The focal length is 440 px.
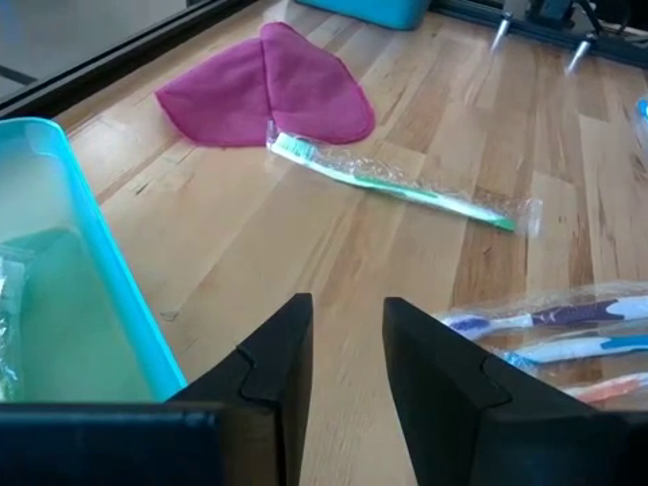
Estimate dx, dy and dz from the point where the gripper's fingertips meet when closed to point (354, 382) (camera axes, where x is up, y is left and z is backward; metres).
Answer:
(-0.049, -0.009, -0.107)

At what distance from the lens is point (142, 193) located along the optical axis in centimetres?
28.6

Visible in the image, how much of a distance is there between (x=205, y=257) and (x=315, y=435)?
0.394ft

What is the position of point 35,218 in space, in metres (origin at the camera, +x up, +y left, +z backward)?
(0.015, 0.168, -0.246)

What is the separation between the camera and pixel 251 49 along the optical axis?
16.20 inches

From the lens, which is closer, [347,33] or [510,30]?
[347,33]

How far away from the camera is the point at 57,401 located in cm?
18.7

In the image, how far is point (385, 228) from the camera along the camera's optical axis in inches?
11.78

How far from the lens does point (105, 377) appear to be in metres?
0.198

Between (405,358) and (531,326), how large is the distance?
19.8cm

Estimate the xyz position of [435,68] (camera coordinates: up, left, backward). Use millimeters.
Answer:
(199, -126, -501)

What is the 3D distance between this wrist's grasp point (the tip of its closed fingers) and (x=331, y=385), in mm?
115

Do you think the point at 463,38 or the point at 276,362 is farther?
the point at 463,38

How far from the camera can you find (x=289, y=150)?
344 millimetres

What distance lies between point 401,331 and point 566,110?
48.1 cm

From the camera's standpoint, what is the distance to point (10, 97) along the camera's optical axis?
0.313 m

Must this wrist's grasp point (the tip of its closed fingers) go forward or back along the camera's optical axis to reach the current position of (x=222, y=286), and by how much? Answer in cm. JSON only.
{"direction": "forward", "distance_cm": 13.5}

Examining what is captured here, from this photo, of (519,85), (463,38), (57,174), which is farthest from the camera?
(463,38)

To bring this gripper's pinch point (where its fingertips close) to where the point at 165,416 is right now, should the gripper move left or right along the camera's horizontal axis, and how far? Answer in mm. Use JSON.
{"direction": "left", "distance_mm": 19}

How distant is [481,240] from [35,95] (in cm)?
34.6

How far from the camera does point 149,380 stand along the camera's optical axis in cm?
20.1

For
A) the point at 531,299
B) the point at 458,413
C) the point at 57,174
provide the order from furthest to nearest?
the point at 531,299 > the point at 57,174 > the point at 458,413

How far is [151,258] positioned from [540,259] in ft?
0.827

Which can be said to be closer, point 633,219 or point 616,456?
point 616,456

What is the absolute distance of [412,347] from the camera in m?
0.084

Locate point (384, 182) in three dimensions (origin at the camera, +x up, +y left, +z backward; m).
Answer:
(0.045, -0.045, -0.330)

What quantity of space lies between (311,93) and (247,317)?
24.8 cm
